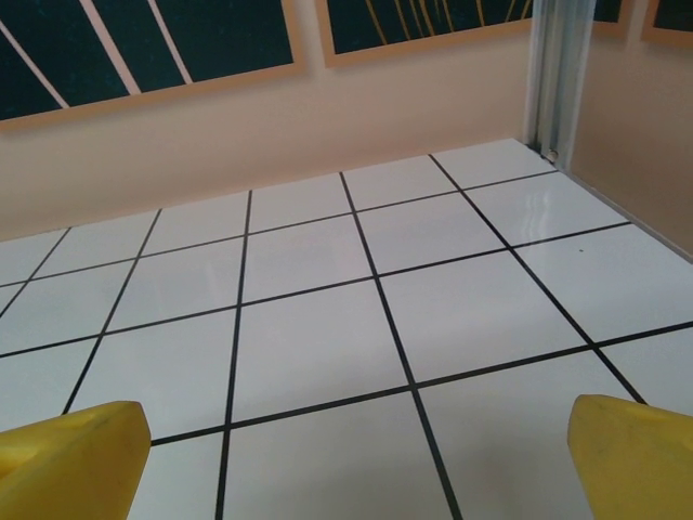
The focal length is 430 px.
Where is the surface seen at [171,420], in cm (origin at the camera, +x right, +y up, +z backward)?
(-9.5, -8.5, -23.2)

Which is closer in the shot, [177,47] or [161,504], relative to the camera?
[161,504]

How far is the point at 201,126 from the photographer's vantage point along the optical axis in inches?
17.88

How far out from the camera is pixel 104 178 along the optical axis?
0.467 metres

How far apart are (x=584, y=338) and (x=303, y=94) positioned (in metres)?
0.356

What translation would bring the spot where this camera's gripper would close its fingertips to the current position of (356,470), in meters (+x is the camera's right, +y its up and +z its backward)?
(0.003, -0.059, -0.100)

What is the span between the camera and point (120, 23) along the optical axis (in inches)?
15.63

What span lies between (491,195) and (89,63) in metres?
0.402

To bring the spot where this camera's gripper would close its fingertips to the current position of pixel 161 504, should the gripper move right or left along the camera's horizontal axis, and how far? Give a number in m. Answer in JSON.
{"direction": "left", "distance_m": 0.087}

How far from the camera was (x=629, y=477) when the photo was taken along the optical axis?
0.241 feet

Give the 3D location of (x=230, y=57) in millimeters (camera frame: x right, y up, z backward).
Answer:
(-116, 206, -425)

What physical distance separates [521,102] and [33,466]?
21.11 inches

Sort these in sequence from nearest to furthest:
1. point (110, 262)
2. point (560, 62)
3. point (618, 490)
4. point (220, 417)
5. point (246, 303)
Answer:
point (618, 490) < point (220, 417) < point (246, 303) < point (110, 262) < point (560, 62)

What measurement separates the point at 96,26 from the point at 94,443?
44.9cm

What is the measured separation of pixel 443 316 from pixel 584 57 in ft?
1.116

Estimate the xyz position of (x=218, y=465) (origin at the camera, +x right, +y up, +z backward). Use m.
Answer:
(-0.062, -0.097, -0.206)

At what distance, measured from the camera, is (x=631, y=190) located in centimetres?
38.9

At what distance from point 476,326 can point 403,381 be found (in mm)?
59

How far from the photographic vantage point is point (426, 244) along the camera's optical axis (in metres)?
0.332

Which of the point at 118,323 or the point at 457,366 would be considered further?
the point at 118,323

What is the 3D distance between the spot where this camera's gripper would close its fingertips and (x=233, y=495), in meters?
0.133

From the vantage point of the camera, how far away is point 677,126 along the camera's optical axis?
335mm

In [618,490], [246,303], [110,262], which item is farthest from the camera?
[110,262]

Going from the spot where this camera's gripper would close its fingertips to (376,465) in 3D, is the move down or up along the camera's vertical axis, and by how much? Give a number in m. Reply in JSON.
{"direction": "down", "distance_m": 0.057}

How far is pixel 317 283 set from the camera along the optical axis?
313mm

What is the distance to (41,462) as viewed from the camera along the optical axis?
0.067m
